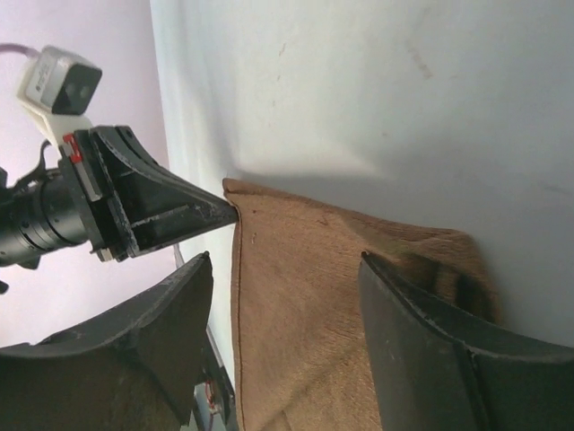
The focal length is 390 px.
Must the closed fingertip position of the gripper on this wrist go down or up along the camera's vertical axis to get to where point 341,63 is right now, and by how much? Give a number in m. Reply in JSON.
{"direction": "up", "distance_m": 0.075}

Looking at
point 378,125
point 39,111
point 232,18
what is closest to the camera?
point 378,125

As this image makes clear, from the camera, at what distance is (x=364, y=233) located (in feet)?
0.478

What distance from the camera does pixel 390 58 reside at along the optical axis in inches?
4.79

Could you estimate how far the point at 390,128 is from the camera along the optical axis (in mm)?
127

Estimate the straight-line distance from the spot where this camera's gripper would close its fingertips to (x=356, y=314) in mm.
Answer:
42

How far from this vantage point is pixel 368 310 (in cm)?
13.0

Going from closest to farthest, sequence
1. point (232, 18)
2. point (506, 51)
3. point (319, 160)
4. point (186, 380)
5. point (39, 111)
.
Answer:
point (506, 51), point (186, 380), point (319, 160), point (232, 18), point (39, 111)

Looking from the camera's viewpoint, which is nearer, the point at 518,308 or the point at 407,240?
the point at 518,308

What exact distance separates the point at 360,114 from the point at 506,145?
6.0 cm

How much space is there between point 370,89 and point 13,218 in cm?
28.4

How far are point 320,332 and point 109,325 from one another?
0.422ft

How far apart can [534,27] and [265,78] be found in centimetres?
15.5

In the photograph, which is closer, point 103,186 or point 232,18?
point 232,18

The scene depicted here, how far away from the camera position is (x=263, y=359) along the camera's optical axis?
27.3 centimetres

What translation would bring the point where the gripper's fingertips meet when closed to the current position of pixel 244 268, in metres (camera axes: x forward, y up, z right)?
(0.140, -0.022, -0.031)

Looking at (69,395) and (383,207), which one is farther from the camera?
(383,207)

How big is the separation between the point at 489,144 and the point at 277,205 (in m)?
0.136

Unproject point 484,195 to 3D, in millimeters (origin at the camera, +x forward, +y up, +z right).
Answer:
(99, 5, 51)

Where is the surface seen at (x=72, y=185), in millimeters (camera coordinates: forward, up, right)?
(271, 21, -151)

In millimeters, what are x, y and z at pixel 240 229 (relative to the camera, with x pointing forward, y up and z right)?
(284, -10, -34)

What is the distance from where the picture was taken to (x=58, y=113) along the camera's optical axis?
283 mm

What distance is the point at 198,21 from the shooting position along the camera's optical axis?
32.7 cm

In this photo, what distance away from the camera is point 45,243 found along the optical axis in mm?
297

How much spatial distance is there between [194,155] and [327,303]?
30.7 centimetres

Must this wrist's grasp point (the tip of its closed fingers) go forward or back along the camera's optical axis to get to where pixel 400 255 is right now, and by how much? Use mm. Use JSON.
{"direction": "back", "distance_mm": 24}

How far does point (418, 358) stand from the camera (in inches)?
3.23
